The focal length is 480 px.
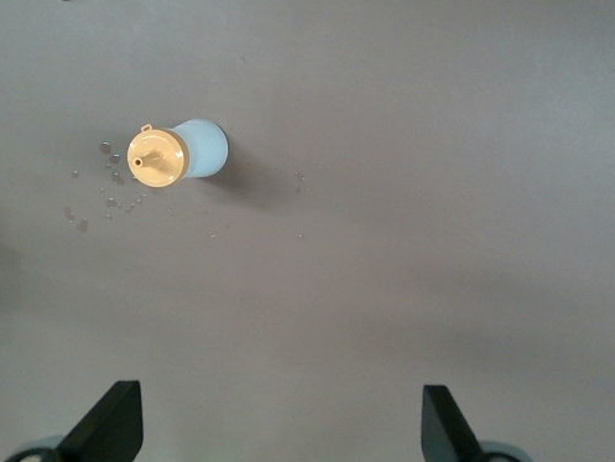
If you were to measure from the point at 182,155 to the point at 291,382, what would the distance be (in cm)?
36.9

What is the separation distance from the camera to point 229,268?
630 millimetres

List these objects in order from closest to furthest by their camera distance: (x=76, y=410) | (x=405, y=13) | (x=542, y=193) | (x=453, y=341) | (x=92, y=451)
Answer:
1. (x=92, y=451)
2. (x=405, y=13)
3. (x=542, y=193)
4. (x=453, y=341)
5. (x=76, y=410)

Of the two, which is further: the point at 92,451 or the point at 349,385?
the point at 349,385

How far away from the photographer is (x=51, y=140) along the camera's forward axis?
60.1 centimetres

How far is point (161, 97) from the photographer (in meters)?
0.58

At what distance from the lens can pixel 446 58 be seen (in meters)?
0.56

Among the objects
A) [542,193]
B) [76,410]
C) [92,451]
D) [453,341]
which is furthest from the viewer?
[76,410]

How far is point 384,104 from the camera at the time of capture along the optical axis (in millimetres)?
573

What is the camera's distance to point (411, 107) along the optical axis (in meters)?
0.57

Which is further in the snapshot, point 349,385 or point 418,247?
point 349,385

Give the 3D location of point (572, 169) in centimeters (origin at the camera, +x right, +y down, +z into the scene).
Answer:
(32.8, -7.7, 58.1)

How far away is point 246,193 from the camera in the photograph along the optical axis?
0.61 metres

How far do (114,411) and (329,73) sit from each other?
1.649 feet

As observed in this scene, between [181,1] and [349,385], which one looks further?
[349,385]

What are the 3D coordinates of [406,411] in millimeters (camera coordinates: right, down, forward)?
(138, 251, 667)

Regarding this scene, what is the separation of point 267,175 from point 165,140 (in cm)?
18.3

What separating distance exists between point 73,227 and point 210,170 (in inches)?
8.48

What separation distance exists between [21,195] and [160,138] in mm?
301

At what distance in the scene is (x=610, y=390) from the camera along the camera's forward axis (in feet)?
2.12

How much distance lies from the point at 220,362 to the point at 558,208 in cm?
48.7

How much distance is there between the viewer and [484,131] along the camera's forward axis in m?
0.58

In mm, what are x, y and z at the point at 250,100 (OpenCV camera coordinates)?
(-69, -158, 579)
